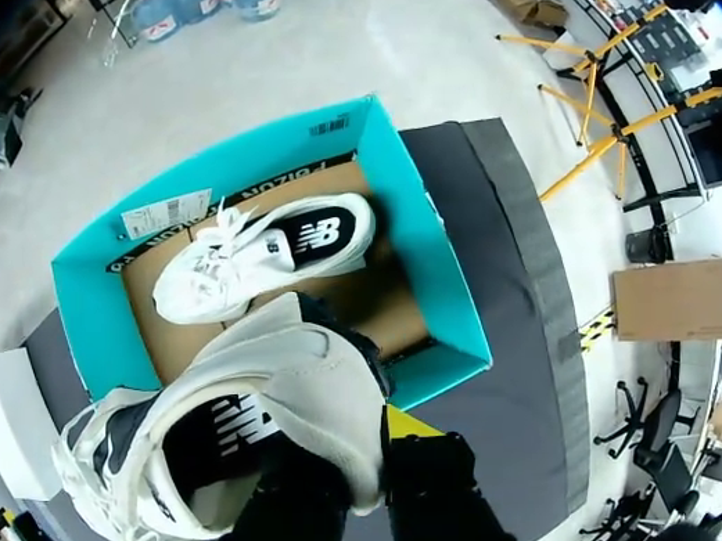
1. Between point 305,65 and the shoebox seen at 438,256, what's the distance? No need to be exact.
1472 mm
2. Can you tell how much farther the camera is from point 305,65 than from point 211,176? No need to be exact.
959 mm
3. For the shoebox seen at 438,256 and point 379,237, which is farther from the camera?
Point 379,237
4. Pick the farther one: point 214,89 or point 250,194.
Point 214,89
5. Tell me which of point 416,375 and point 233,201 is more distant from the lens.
Point 233,201
